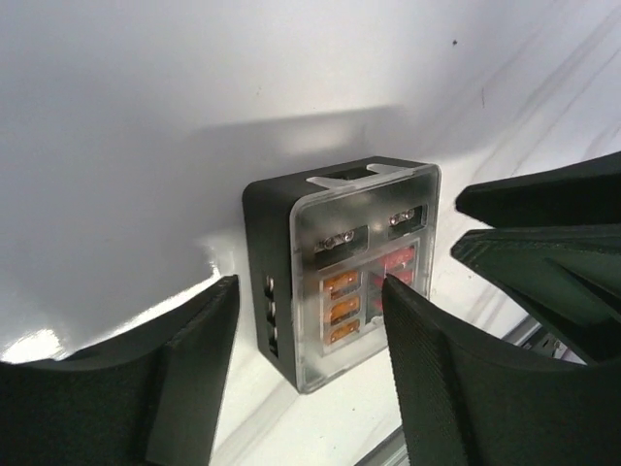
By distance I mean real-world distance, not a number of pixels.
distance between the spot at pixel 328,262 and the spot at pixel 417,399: 5.3 centimetres
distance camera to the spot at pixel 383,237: 15.2 centimetres
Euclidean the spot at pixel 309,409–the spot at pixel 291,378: 8.0 centimetres
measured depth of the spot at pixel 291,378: 15.0 centimetres
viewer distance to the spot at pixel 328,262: 13.7 centimetres
